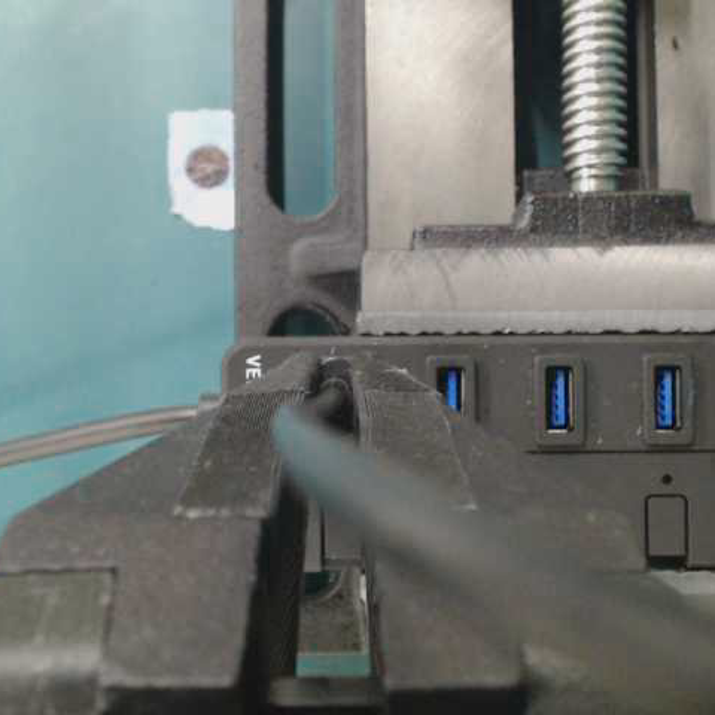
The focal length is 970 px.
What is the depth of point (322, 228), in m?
0.23
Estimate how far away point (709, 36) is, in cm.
21.3
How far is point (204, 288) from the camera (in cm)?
24.1
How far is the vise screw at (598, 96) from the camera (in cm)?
19.7
